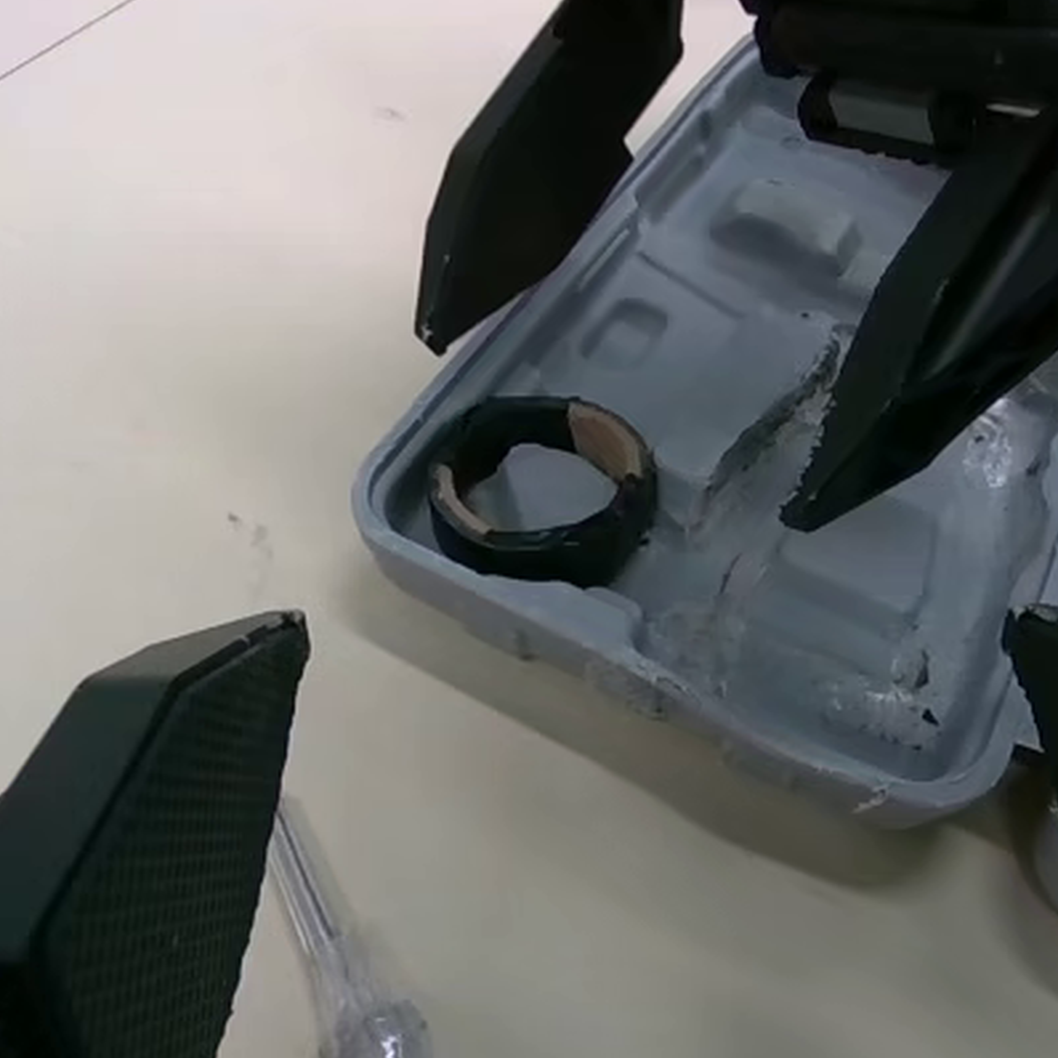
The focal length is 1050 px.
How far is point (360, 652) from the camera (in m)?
0.206
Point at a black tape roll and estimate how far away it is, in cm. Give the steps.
Position in the image: (586, 554)
Edges: (429, 474), (656, 502)
Apparent size = sqrt((656 - 429)**2 + (502 - 474)**2) = 229 px
Real size ~ 4.3 cm
Distance from the camera = focal length * real size / apparent size = 1050 * 4.3 / 229 = 19.7 cm
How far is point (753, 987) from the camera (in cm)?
16.4
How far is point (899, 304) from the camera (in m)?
0.130
